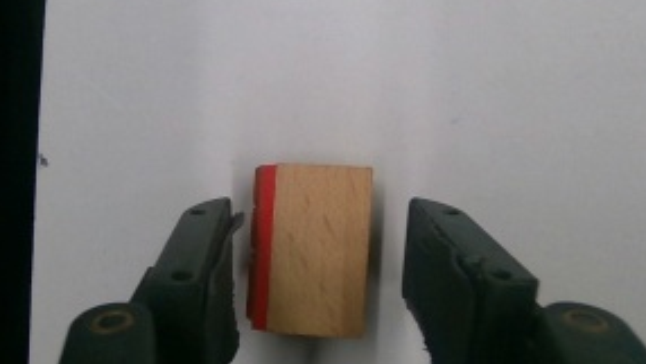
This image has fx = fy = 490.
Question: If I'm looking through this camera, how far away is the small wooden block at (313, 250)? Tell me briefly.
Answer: 4.0 inches from the camera.

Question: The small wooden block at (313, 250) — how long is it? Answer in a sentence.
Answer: My estimate is 1.4 inches.

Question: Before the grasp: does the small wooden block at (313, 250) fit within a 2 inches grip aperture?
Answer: yes

